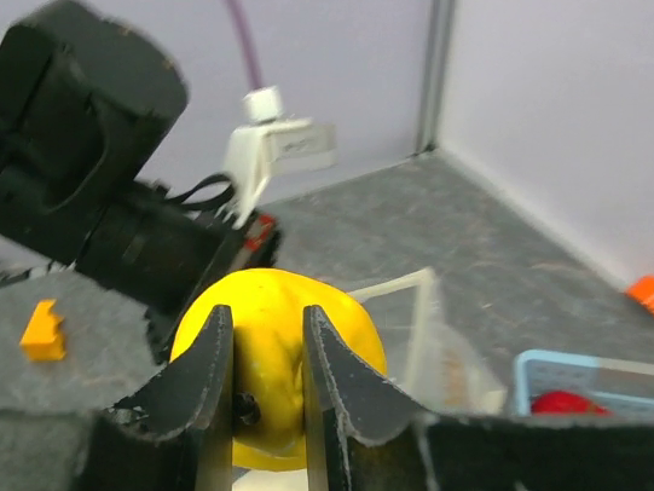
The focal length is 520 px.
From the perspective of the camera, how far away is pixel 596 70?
62.7 cm

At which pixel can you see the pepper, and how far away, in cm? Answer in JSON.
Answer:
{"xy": [276, 328], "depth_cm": 13.4}

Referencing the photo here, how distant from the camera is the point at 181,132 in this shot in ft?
2.40

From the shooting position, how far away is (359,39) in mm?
778

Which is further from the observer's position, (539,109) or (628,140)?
(539,109)

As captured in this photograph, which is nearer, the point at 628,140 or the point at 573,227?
the point at 628,140

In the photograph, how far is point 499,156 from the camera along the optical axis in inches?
31.68

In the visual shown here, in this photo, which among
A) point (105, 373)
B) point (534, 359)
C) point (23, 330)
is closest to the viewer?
point (534, 359)

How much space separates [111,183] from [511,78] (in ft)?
2.15

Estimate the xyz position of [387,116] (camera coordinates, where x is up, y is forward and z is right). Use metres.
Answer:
(0.215, 0.890, 0.098)

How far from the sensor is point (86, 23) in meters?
0.20

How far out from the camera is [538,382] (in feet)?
1.55

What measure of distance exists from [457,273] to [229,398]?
1.910 ft

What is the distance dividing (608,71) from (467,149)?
0.27 metres

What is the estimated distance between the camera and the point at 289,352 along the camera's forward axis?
0.13 metres

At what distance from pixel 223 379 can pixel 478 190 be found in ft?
2.47

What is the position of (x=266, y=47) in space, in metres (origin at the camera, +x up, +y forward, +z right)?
(0.271, 0.717, -0.084)

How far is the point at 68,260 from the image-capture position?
0.25 metres
